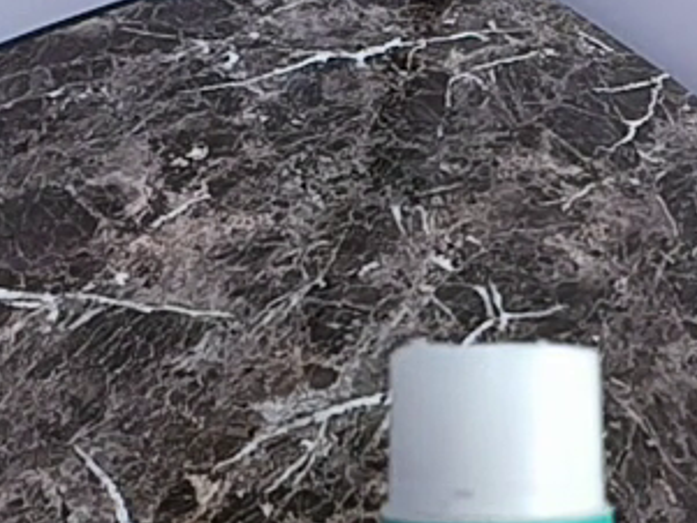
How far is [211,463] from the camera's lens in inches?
13.69

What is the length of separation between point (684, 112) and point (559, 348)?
0.669 metres

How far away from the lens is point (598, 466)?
0.073m

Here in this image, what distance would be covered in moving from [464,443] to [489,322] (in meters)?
0.376

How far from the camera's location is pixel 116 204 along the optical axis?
0.440 metres

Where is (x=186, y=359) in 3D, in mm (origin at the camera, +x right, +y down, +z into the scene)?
(-80, 47, 382)

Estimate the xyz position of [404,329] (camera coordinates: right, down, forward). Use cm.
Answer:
(3.0, 3.6, 42.3)

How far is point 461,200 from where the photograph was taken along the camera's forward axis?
1.661 ft

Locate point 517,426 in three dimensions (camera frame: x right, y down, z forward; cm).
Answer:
(1.5, 1.5, 7.0)

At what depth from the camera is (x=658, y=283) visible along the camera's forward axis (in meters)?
0.495

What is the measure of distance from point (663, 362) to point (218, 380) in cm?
26.0

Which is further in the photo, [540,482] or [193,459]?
[193,459]

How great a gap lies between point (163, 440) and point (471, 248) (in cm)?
22.2

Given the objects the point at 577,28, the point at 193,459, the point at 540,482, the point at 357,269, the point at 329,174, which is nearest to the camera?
the point at 540,482

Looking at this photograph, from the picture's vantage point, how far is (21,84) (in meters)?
0.495

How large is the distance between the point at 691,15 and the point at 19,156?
63.9cm

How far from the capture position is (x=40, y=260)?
40.3 centimetres

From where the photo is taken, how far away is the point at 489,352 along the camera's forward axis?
0.072 metres

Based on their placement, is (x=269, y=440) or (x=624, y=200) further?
(x=624, y=200)

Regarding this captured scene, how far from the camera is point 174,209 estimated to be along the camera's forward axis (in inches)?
17.63

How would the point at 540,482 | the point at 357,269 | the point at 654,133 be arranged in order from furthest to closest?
the point at 654,133 → the point at 357,269 → the point at 540,482

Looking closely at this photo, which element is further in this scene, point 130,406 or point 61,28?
point 61,28

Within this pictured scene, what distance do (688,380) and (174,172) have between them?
1.091 feet
